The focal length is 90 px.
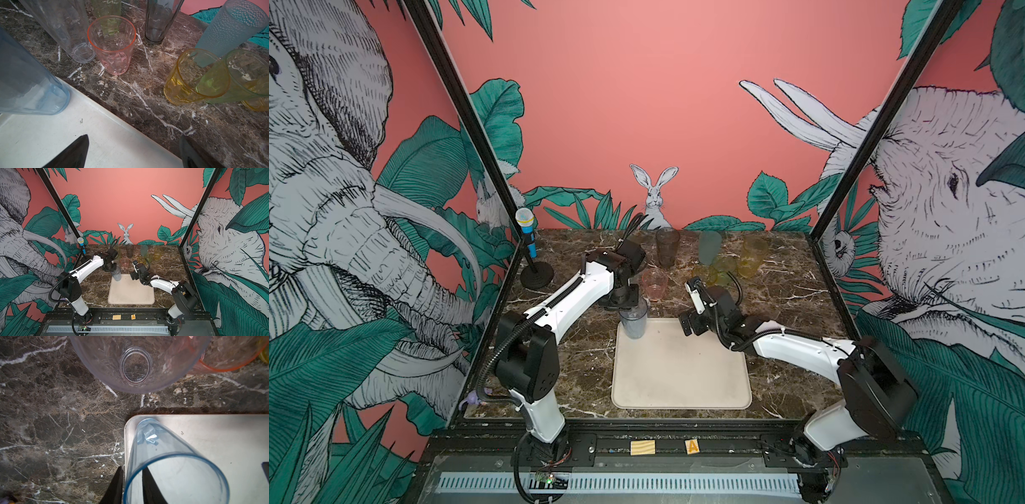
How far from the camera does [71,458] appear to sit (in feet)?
0.780

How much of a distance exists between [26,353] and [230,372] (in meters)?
0.398

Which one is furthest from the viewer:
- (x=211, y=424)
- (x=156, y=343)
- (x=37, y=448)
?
(x=37, y=448)

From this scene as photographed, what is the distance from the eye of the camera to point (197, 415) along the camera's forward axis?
0.643ft

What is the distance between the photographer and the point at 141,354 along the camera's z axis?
0.586 feet

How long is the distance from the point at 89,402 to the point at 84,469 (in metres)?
0.163

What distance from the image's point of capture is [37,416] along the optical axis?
0.704 feet

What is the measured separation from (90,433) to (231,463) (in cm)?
33.9

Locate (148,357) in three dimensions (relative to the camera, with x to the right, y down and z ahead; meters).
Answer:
(0.032, -0.107, 0.180)

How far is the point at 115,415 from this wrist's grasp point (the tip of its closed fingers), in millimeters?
131

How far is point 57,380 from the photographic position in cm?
19.4

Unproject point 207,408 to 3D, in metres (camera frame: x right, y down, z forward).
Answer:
(0.159, -0.018, 0.199)

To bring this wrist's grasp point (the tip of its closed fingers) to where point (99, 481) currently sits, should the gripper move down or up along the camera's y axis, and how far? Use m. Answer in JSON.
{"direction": "down", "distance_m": 0.109}

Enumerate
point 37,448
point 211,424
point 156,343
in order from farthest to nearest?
point 37,448
point 211,424
point 156,343

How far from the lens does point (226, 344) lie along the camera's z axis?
0.171 metres

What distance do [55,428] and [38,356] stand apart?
0.141 meters

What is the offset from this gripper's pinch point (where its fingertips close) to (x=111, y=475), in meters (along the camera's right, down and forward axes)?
(-0.051, 0.092, 0.152)

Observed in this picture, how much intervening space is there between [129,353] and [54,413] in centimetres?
20.0

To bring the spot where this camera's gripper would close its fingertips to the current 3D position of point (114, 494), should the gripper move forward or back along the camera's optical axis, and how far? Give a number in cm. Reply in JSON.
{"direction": "back", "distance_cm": 3.3}

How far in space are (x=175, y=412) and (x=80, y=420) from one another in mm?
210

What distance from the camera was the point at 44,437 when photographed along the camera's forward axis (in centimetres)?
22.6

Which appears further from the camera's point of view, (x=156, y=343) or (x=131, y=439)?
(x=131, y=439)

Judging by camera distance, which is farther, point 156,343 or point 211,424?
point 211,424

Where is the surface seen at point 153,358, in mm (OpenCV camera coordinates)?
(41, -104, 180)

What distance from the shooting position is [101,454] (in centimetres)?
23.3

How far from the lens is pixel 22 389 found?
0.659ft
